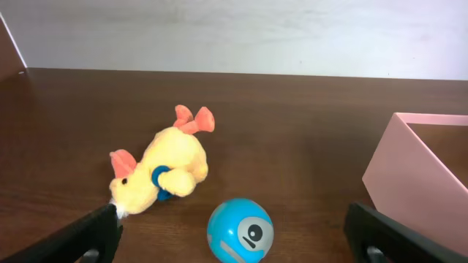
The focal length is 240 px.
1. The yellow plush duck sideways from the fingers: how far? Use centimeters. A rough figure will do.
7 to the left
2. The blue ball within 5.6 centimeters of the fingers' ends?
no
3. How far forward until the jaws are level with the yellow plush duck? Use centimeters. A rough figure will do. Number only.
13
